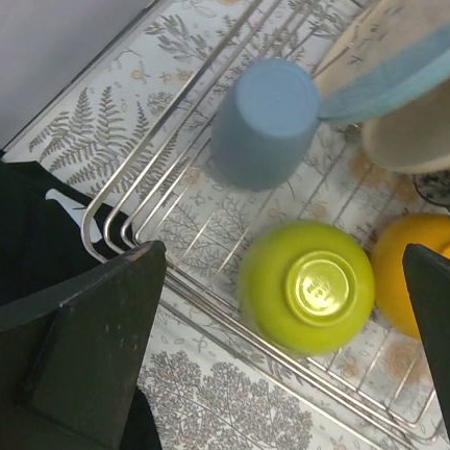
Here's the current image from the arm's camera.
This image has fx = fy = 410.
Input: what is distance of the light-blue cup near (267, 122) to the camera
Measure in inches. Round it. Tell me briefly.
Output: Measured from the camera, the light-blue cup near (267, 122) is 10 inches away.
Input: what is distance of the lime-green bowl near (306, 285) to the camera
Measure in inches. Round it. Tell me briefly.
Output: Measured from the camera, the lime-green bowl near (306, 285) is 11 inches away.
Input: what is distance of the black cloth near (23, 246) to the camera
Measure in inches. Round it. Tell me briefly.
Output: Measured from the camera, the black cloth near (23, 246) is 10 inches away.
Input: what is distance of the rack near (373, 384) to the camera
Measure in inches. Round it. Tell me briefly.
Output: Measured from the camera, the rack near (373, 384) is 14 inches away.
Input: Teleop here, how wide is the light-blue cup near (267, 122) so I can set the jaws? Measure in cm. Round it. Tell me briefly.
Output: The estimated width of the light-blue cup near (267, 122) is 6 centimeters.
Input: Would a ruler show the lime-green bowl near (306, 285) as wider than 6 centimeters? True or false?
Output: True
